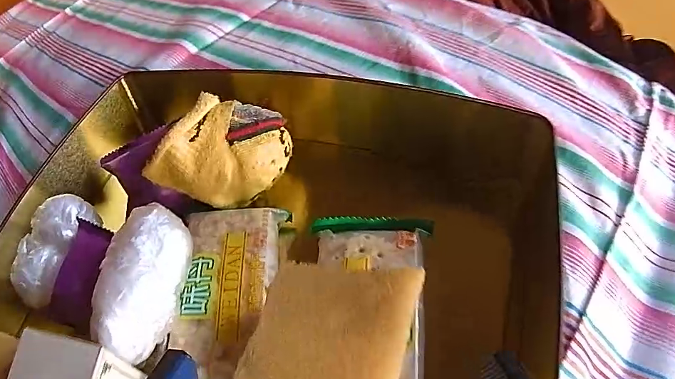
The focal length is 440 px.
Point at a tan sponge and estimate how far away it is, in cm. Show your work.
Position in the image: (331, 356)
Edge pixels: (254, 331), (402, 366)
Apparent span = sqrt((402 - 254)^2 + (366 - 331)^2) = 152 px
True span ≈ 5.3 cm
Depth = focal length * true span / apparent span = 440 * 5.3 / 152 = 15.3 cm
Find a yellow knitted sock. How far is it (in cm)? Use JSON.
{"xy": [224, 157], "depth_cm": 21.8}
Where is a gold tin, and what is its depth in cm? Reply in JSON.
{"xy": [552, 235], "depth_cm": 17.2}
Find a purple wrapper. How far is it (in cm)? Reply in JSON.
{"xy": [131, 164], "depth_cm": 23.8}
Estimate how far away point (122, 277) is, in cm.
17.1
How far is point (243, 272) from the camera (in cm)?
20.2
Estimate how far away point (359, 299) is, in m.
0.155
